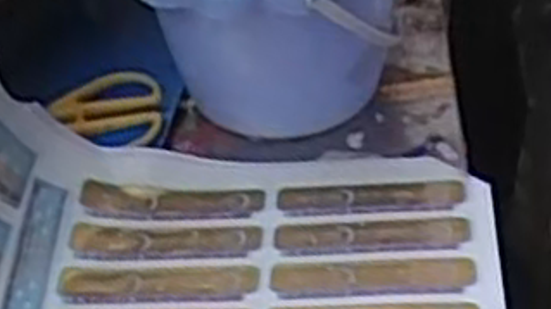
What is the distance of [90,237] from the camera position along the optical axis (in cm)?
57.9

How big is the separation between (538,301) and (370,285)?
2.737 feet

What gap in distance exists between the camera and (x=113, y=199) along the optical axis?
599mm

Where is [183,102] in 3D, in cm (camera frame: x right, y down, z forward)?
(-5.2, -2.9, 66.9)

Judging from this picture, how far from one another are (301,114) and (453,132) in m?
0.083

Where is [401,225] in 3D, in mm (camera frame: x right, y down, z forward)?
(61, 34, 571)

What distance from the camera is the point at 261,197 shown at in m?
0.600

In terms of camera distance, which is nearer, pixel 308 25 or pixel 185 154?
pixel 308 25

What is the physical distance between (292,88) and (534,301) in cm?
80.0

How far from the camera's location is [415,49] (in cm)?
69.8

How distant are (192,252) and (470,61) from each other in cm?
81.8

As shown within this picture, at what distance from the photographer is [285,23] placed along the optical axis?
0.555 meters

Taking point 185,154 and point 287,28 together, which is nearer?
point 287,28

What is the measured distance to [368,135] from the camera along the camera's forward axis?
62.8cm

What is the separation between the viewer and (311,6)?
543 mm

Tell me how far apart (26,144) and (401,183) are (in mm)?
188

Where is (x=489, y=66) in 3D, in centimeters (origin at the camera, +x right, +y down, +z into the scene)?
(24.2, -10.0, 132.9)

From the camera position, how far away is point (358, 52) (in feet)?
1.924

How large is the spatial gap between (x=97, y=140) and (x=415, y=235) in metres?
0.186

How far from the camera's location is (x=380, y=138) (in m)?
0.628

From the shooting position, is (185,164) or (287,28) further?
(185,164)
